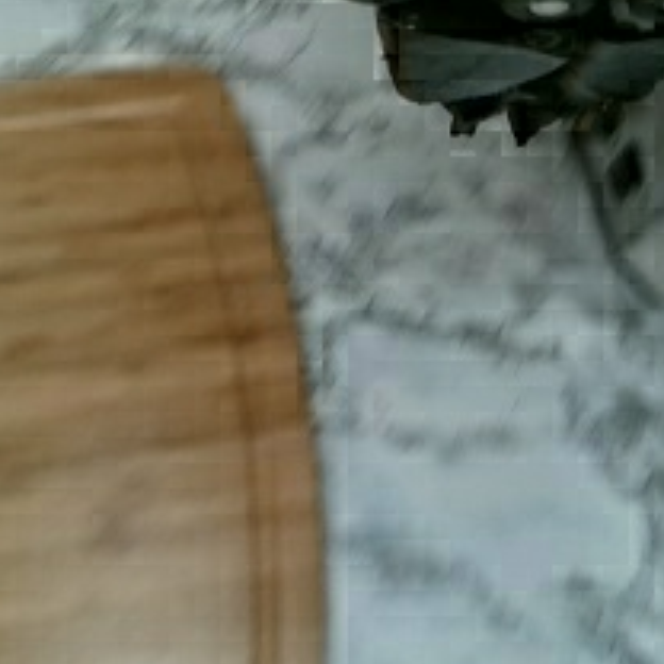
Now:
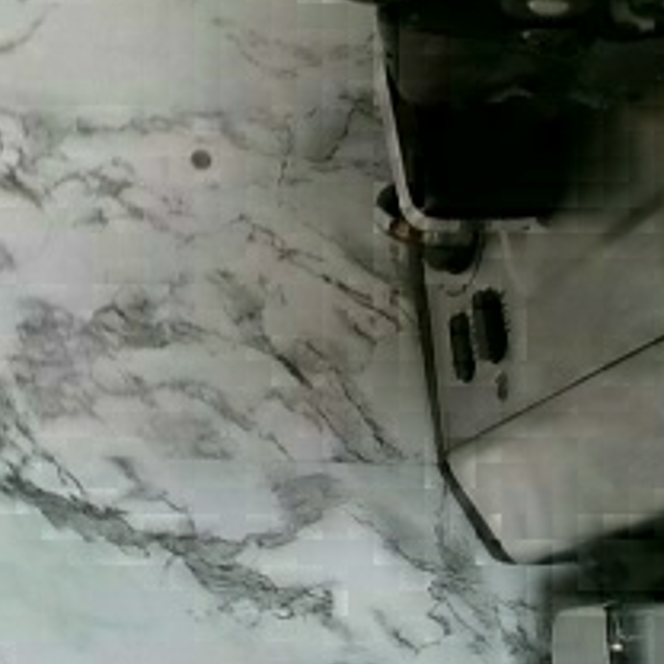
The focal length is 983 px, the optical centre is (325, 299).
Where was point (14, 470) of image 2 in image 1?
[369, 303]
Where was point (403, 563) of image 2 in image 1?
[600, 320]
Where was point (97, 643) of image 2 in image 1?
[434, 385]
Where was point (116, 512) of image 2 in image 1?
[429, 315]
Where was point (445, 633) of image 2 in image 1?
[629, 361]
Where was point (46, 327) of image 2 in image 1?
[364, 221]
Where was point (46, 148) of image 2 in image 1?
[337, 112]
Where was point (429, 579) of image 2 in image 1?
[614, 330]
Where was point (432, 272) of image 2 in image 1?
[593, 138]
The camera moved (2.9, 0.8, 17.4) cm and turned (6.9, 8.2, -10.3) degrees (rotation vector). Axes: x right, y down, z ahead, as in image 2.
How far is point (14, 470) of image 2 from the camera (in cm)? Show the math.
In image 1: (369, 303)
Lens distortion: small
Without the rotation = (369, 303) rotated by (-6.9, -8.2, 10.3) degrees = (216, 417)
Disparity in x = 216 - 14 = 202 px
Pixels from centre = 216 - 325 = -109 px
Depth = (focal length * move right - pixels from centre * move ahead) / disparity = (983 * 2.9 - (-109) * 17.4) / 202 = (2850.7 - (-1896.6)) / 202 = 4747.3 / 202 = 23.5 cm
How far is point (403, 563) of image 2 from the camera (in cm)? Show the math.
In image 1: (600, 320)
Lens distortion: small
Without the rotation = (600, 320) rotated by (-6.9, -8.2, 10.3) degrees = (438, 472)
Disparity in y = 472 - 563 = -91 px
Pixels from centre = 472 - 299 = 173 px
Depth = (focal length * move down - pixels from centre * move ahead) / disparity = (983 * 0.8 - 173 * 17.4) / (-91) = (786.4 - 3010.2) / (-91) = -2223.8 / (-91) = 24.4 cm
